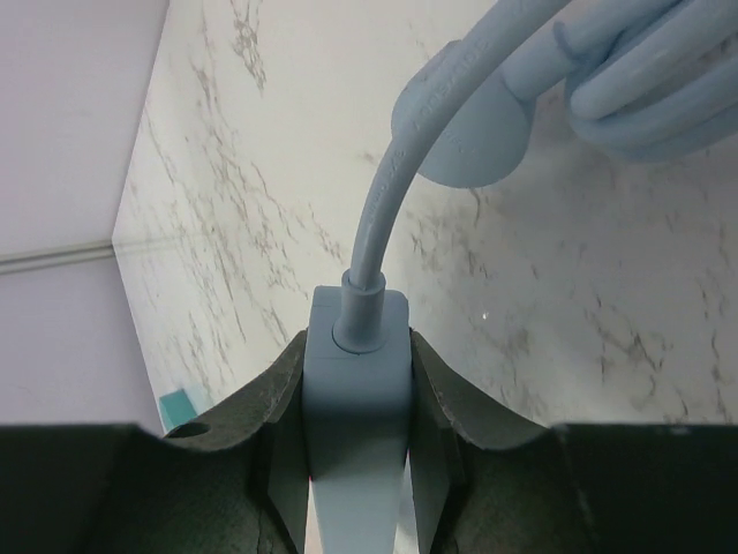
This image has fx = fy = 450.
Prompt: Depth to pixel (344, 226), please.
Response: 9 in

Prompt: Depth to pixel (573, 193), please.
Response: 5 in

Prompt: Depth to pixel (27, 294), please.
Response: 32 in

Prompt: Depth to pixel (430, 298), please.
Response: 7 in

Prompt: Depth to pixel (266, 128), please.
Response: 10 in

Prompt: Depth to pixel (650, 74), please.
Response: 3 in

